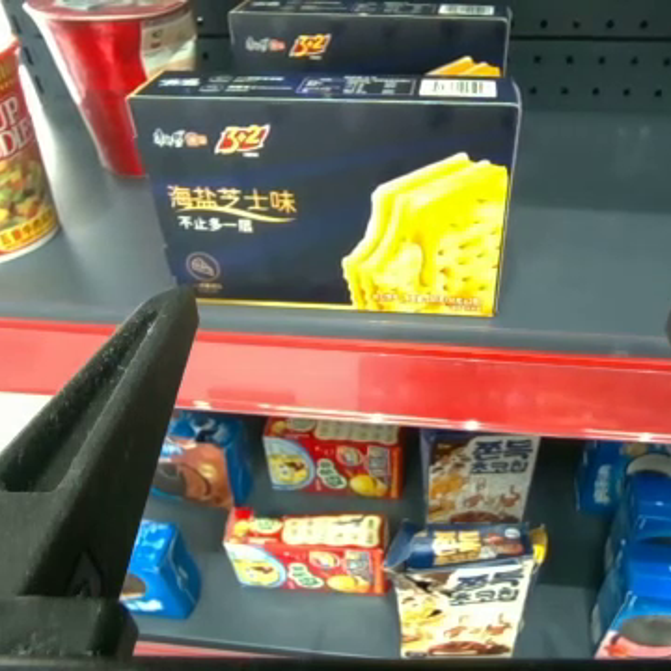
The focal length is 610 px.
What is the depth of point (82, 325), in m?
0.326
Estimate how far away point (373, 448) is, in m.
0.689
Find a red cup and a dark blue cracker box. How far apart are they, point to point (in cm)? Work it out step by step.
Red cup: pixel (120, 40), depth ≈ 38.7 cm
Dark blue cracker box: pixel (295, 36), depth ≈ 37.0 cm
Difference across the image ≈ 11.6 cm
Depth difference = 38.7 - 37.0 = 1.7 cm
Straight-line distance = √(difference across the image² + depth difference²) = √(11.6² + 1.7²) = 11.7 cm
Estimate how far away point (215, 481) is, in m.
0.718
